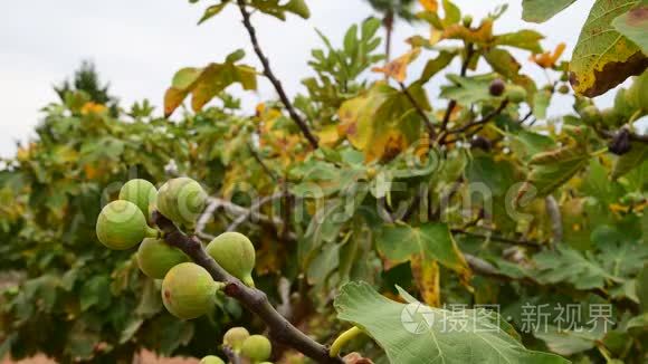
Give your best guess for how wide the unripe green fig at 122,226 is.
[A] 0.04 meters [B] 0.07 meters
[A] 0.04 meters
Quick check: width of the yellowing leaf at 382,121?
[A] 0.02 meters [B] 0.08 meters [C] 0.04 meters [D] 0.14 meters
[D] 0.14 meters
the thin twig at 498,238 broader than 0.02 meters
[A] Yes [B] No
[B] No
The unripe green fig at 122,226 is how far from the camera?
[A] 0.18 meters [B] 0.78 meters [C] 0.37 meters
[B] 0.78 meters
Give me the depth of the yellowing leaf at 382,121.
[A] 1.42 meters [B] 2.08 meters
[A] 1.42 meters
